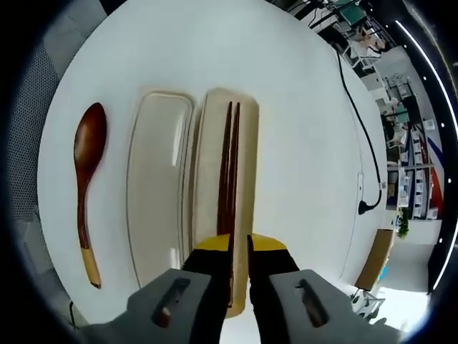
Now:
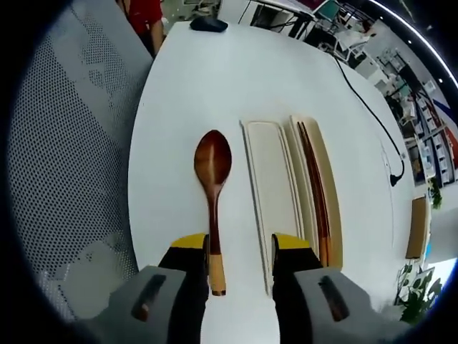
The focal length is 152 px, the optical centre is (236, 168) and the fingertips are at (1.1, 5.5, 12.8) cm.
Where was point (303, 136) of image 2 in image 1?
[230, 120]
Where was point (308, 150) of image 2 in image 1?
[231, 138]
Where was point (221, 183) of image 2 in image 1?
[91, 171]
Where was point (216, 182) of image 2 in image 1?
[85, 169]
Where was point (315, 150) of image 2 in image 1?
[243, 140]
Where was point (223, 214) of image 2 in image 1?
[92, 208]
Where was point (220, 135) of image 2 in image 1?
[101, 109]
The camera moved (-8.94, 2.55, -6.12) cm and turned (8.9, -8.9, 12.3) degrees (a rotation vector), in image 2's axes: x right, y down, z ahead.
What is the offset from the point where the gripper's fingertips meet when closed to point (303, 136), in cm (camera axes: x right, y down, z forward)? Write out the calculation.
Same point in image 1: (230, 120)
Lens distortion: too large to triangulate
Depth ≈ 20.3 cm
Right of the camera ≈ 9.7 cm
Down from the camera ≈ -4.6 cm
From the fingertips = (right, down, depth) - fingertips = (9.7, -4.6, 20.3) - (1.1, 5.5, 12.8) = (8.6, -10.1, 7.5) cm
Is that point where the fingertips would close? no
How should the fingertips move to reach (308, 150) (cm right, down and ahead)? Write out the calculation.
Same point in image 1: (231, 138)
Lens distortion: too large to triangulate
Depth ≈ 19.8 cm
Right of the camera ≈ 10.3 cm
Down from the camera ≈ -2.5 cm
From the fingertips = (right, down, depth) - fingertips = (10.3, -2.5, 19.8) - (1.1, 5.5, 12.8) = (9.2, -8.0, 7.0) cm
Is that point where the fingertips would close? no
